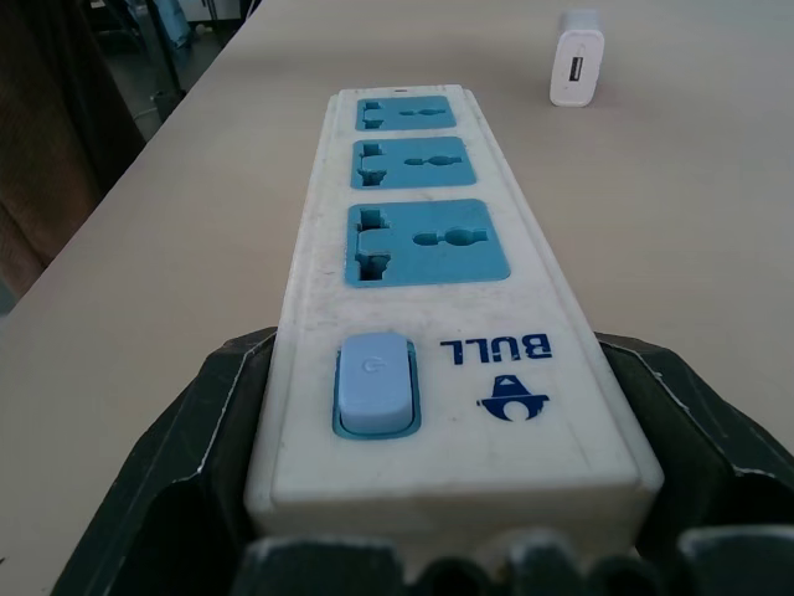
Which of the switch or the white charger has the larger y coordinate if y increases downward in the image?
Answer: the switch
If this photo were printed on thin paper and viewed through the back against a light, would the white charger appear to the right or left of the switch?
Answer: left
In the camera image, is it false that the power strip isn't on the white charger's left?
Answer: yes
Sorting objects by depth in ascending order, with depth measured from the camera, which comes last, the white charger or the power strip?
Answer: the white charger
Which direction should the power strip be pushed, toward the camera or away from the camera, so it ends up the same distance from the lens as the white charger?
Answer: away from the camera
